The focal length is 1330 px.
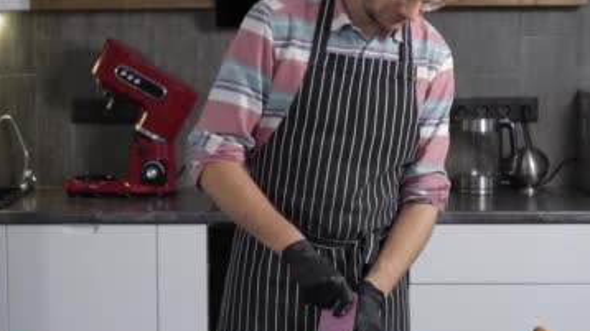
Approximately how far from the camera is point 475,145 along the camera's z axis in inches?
176

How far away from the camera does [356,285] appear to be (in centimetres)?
258

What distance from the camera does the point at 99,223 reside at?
12.8 feet

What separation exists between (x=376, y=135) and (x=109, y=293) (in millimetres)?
1571

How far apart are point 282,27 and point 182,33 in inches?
77.9

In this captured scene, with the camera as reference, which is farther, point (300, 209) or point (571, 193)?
point (571, 193)

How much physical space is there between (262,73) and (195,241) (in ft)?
4.86

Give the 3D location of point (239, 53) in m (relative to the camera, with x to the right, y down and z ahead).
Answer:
(-0.10, -0.21, 2.47)

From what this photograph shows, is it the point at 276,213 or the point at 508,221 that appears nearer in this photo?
the point at 276,213

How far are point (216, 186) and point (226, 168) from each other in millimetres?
39

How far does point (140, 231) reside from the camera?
390 cm

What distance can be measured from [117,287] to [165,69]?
864mm

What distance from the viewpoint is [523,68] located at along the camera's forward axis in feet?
14.6

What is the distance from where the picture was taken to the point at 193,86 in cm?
445

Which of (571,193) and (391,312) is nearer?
(391,312)

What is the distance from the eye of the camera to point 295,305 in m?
2.57

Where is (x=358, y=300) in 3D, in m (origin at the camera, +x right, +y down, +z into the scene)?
(0.11, 0.23, 2.30)

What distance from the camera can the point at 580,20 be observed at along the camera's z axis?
442 centimetres

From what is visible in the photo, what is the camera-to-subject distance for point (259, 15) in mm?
2480

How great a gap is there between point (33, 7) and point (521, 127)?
5.46 ft

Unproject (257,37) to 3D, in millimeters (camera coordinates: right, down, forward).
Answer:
(-69, -240, 2469)
